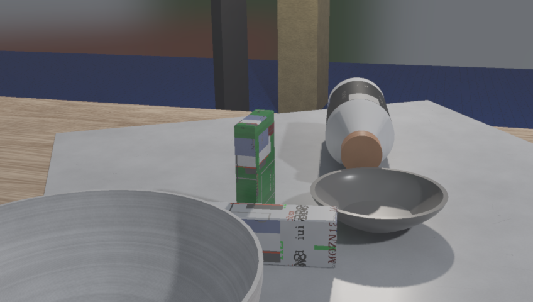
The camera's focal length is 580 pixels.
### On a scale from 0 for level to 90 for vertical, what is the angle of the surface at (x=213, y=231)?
78 degrees

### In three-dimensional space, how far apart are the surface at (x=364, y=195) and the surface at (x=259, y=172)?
89mm

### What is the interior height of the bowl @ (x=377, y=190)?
17mm

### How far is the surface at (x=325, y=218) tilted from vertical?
88 degrees

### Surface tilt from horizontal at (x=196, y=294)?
35 degrees

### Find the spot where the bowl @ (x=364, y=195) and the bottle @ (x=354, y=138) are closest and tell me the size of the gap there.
11mm

